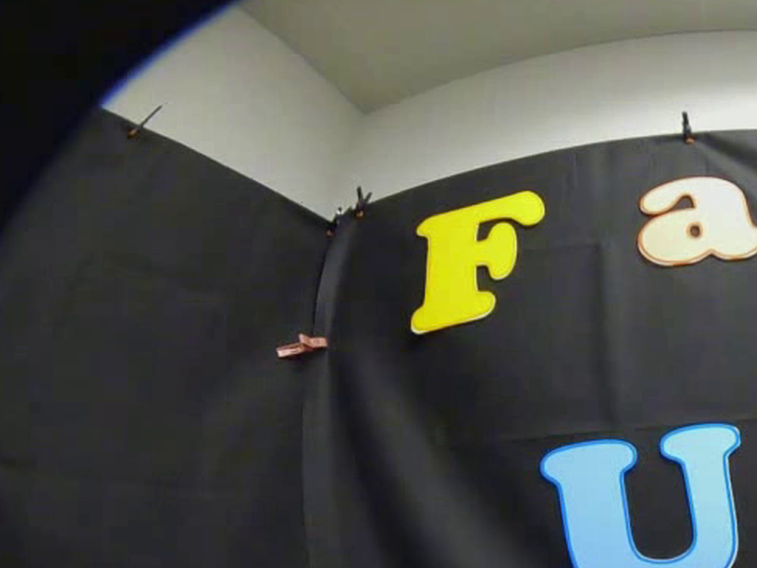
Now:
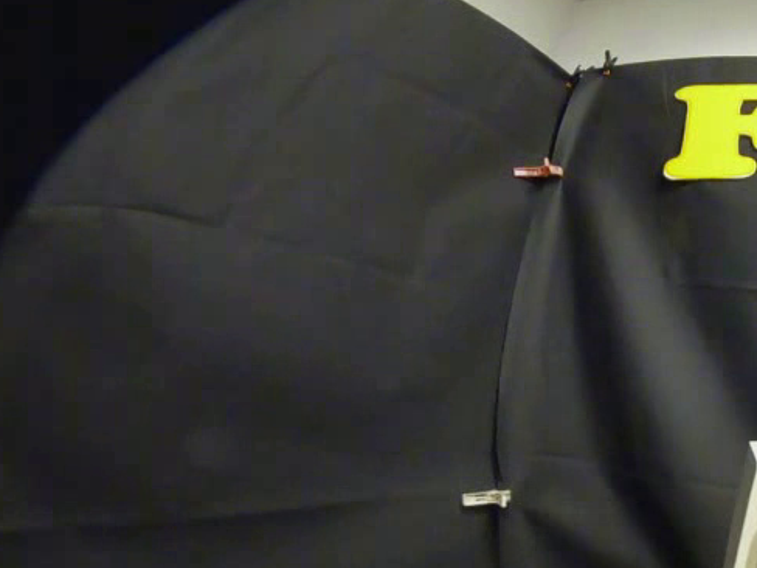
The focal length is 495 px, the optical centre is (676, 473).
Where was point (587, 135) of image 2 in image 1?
[344, 293]
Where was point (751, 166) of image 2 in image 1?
[490, 301]
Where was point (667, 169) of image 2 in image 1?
[414, 323]
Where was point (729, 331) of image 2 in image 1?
[500, 486]
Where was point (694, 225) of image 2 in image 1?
[445, 382]
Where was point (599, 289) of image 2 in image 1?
[376, 461]
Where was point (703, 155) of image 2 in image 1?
[444, 299]
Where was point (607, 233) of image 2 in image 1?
[373, 402]
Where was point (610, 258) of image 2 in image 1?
[379, 428]
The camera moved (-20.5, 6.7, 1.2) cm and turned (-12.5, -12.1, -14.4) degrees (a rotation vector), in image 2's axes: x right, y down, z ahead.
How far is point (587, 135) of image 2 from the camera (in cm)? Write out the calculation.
In image 1: (344, 293)
Lens distortion: too large to triangulate
Depth ≈ 85.7 cm
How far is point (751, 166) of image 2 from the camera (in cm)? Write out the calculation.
In image 1: (490, 301)
Lens distortion: too large to triangulate
Depth ≈ 79.6 cm
